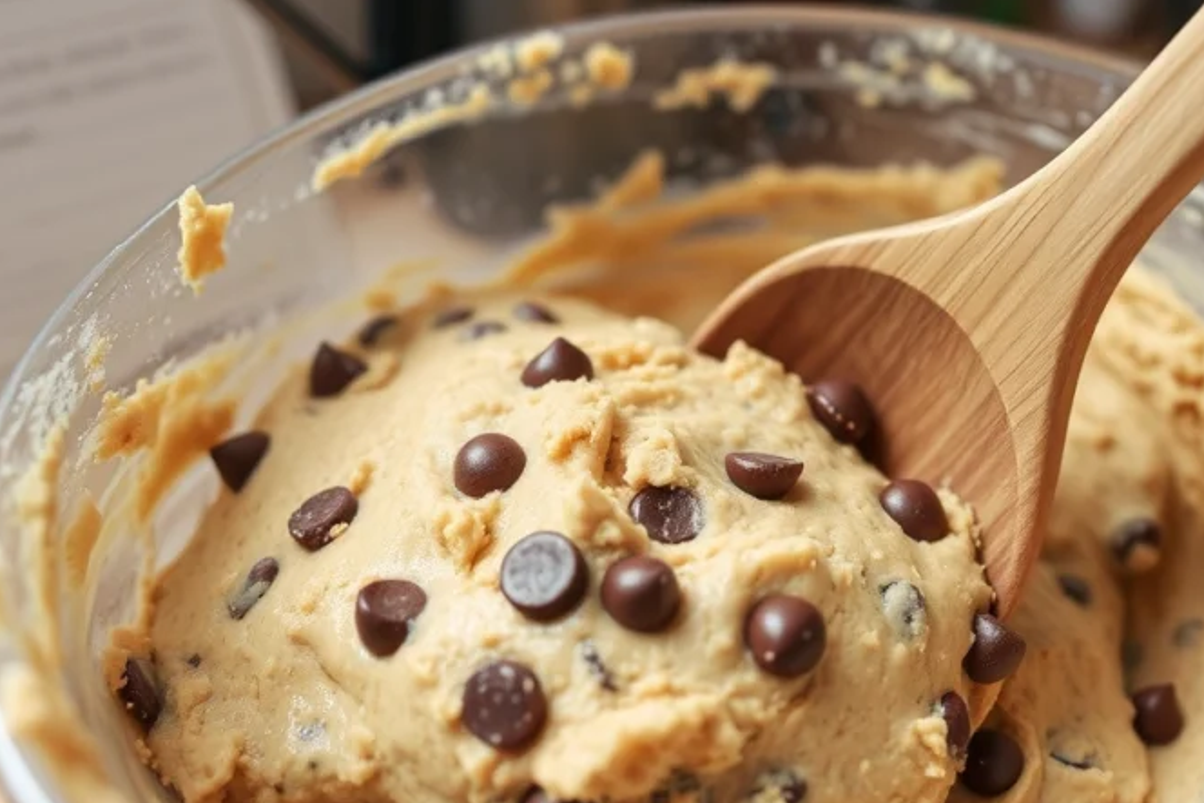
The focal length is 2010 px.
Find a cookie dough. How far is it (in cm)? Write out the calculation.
Pixel: (573, 617)
Endpoints: (178, 559), (989, 684)
Span in the image = √((989 - 178)² + (684 - 559)²) = 821 px
Physical span ≈ 12.0 cm
Distance = focal length × physical span / span in the image = 2010 × 12.0 / 821 = 29.4 cm
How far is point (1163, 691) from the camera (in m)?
0.332
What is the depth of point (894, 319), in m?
0.329
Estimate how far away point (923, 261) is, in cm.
31.9
